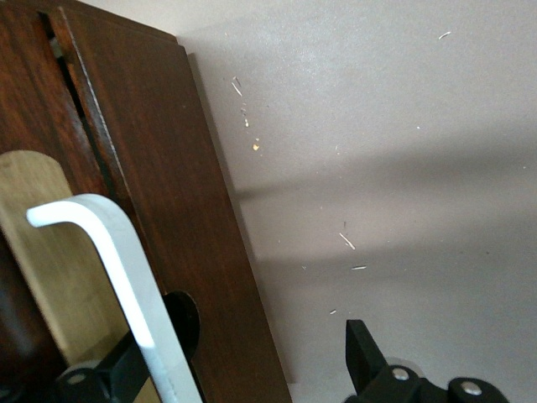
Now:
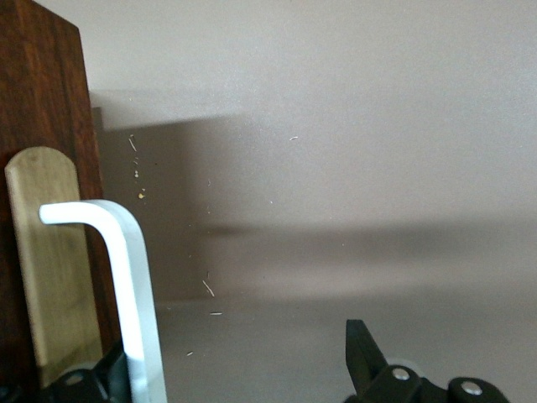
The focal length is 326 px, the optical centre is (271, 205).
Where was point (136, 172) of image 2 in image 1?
[246, 121]
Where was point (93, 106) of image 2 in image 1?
[186, 53]
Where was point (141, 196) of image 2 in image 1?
[255, 147]
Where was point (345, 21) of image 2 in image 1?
out of view
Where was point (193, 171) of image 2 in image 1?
[313, 106]
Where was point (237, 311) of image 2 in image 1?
[383, 263]
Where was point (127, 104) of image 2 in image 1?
[223, 41]
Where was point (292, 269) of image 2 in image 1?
[452, 207]
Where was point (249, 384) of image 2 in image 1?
[405, 340]
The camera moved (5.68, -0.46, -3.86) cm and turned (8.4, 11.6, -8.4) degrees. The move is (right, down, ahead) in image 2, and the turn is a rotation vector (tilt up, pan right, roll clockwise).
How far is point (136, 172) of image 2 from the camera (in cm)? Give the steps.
Match in image 1: (246, 121)
Lens distortion: small
Without the rotation = (246, 121) rotated by (-8.4, -11.6, 8.4) degrees = (189, 161)
Shift in x = 189 - 136 = 53 px
Pixels from centre = 189 - 271 = -82 px
Depth = (focal length · move right - pixels from centre · move ahead) / shift = (326 · 5.68 - (-82) · (-3.86)) / 53 = (1851.68 - 316.52) / 53 = 1535.16 / 53 = 29.0 cm
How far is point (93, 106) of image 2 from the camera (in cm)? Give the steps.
Match in image 1: (186, 53)
Lens distortion: small
Without the rotation = (186, 53) rotated by (-8.4, -11.6, 8.4) degrees = (139, 84)
Shift in x = 139 - 93 = 46 px
Pixels from centre = 139 - 271 = -132 px
Depth = (focal length · move right - pixels from centre · move ahead) / shift = (326 · 5.68 - (-132) · (-3.86)) / 46 = (1851.68 - 509.52) / 46 = 1342.16 / 46 = 29.2 cm
